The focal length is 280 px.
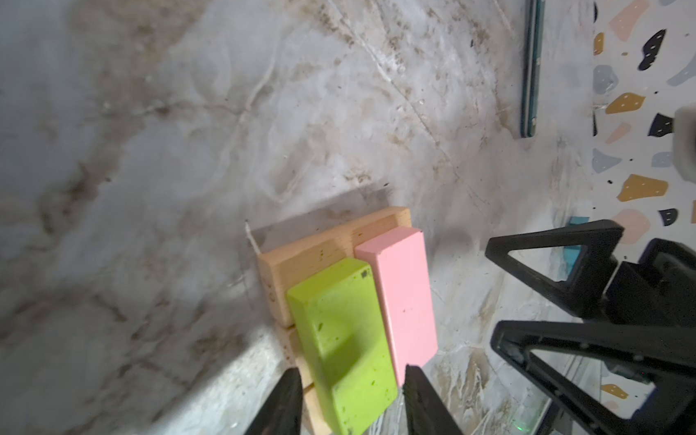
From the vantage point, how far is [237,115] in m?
0.10

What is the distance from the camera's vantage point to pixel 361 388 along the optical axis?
10.5cm

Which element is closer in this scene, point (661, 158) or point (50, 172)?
point (50, 172)

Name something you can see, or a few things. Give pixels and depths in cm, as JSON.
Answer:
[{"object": "lime bar", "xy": [341, 343], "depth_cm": 9.8}, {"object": "pink bar", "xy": [402, 297], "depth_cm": 11.6}]

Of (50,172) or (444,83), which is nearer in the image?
(50,172)

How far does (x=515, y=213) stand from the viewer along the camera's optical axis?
0.805ft

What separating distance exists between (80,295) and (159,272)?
0.02 metres

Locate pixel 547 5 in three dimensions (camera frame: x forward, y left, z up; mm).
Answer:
(261, -188, 185)

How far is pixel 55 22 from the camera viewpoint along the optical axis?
7.6cm

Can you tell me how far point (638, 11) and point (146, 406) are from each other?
0.63 meters

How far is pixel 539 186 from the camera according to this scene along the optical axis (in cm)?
27.7

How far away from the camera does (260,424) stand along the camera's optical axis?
0.223ft

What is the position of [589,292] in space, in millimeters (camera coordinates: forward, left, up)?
(185, -168, -48)

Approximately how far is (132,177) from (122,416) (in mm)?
69

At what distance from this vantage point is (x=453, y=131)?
0.18 m

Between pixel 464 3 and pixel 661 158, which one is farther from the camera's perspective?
pixel 661 158

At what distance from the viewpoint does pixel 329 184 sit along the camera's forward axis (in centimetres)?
12.7

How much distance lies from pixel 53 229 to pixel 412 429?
0.371 ft
